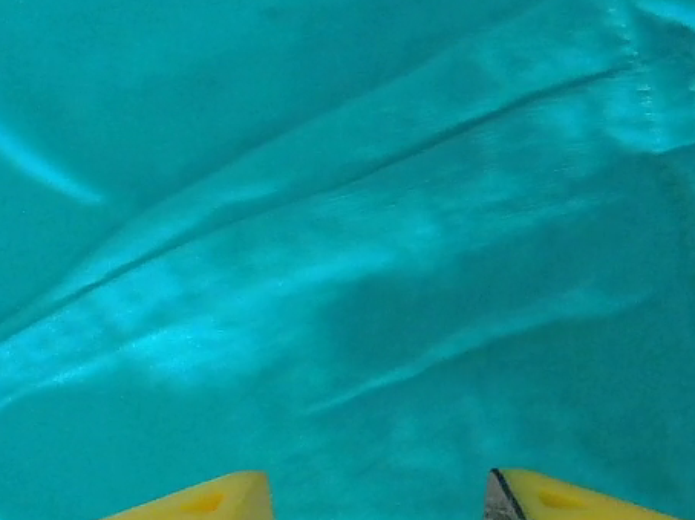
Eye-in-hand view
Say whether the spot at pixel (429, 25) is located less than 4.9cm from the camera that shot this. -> No
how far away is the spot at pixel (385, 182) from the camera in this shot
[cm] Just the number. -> 11.7
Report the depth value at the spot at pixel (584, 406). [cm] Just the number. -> 10.7
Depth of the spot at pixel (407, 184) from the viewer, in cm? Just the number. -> 11.5
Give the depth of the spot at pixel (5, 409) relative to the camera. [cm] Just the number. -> 18.4
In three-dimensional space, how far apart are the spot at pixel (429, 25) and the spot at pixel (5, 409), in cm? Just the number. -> 16.6
